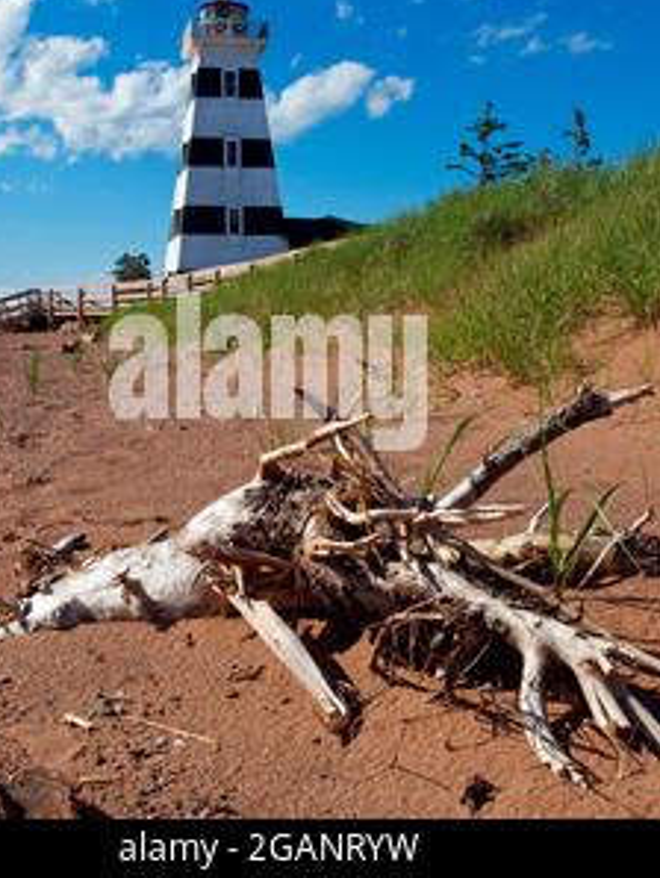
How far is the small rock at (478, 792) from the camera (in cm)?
173.4
